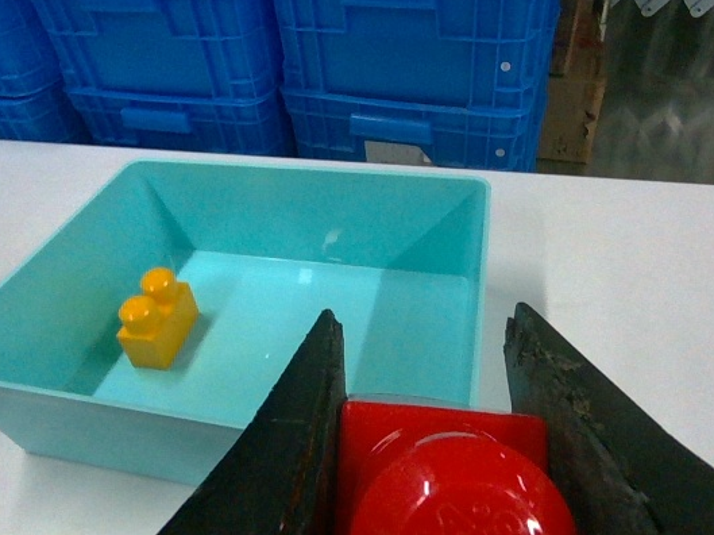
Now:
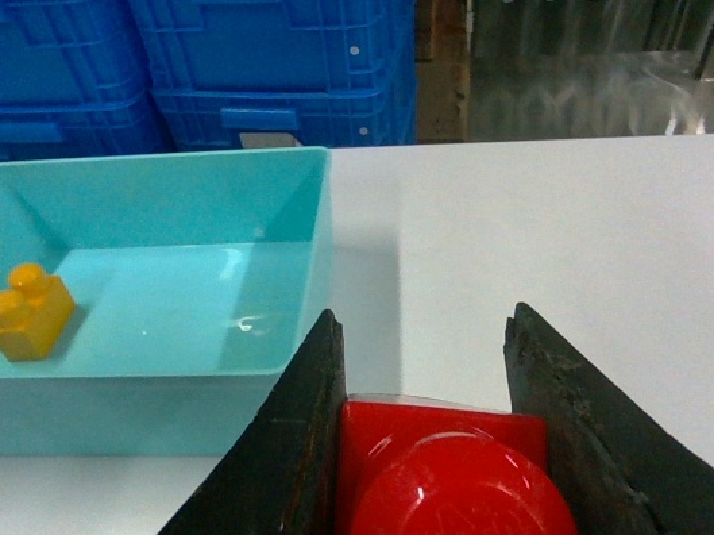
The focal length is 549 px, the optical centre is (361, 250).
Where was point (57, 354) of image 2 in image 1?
[179, 366]
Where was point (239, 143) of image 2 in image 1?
[363, 152]
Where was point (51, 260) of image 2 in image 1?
[176, 260]
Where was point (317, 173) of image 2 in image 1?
[472, 204]
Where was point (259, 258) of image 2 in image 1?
[391, 287]
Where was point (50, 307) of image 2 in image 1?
[177, 316]
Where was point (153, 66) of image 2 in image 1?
[287, 65]
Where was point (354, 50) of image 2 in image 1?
[505, 66]
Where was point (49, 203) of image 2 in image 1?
[182, 202]
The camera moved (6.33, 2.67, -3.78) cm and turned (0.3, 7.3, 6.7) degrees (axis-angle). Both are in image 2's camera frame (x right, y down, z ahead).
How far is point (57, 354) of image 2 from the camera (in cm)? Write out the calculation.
Match in image 1: (179, 366)
Lens distortion: small
Without the rotation = (179, 366) rotated by (-0.3, -7.3, -6.7) degrees = (114, 401)
Parallax in x = 114 − 57 = 57 px
Pixels from centre = 114 − 361 = -247 px
Depth = (focal length × move right − pixels from centre × move ahead) / parallax = (549 × 6.33 − (-247) × (-3.78)) / 57 = (3475.17 − 933.66) / 57 = 2541.51 / 57 = 44.6 cm
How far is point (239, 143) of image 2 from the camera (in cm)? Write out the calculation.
Match in image 1: (363, 152)
Lens distortion: small
Without the rotation = (363, 152) rotated by (-0.3, -7.3, -6.7) degrees = (281, 159)
Parallax in x = 281 − 239 = 42 px
Pixels from centre = 281 − 361 = -80 px
Depth = (focal length × move right − pixels from centre × move ahead) / parallax = (549 × 6.33 − (-80) × (-3.78)) / 42 = (3475.17 − 302.4) / 42 = 3172.77 / 42 = 75.5 cm
